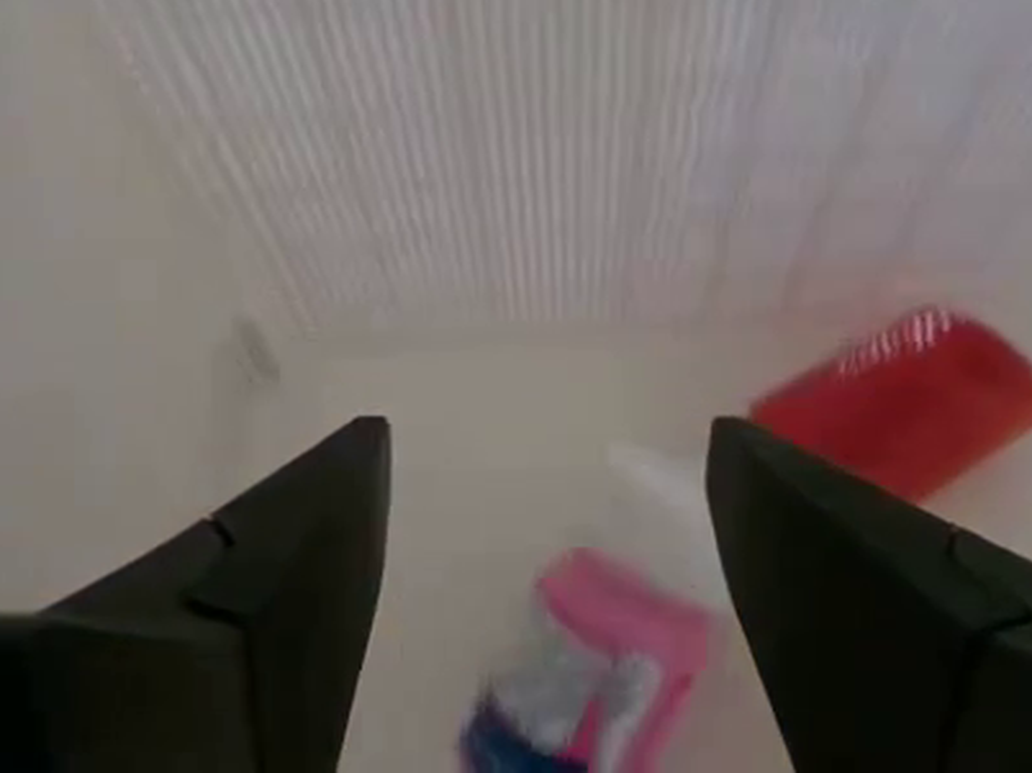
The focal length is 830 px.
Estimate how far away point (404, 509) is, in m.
0.228
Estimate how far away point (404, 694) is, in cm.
20.2
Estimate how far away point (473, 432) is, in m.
0.240
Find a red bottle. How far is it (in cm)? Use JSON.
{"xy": [920, 399], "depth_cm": 22.9}
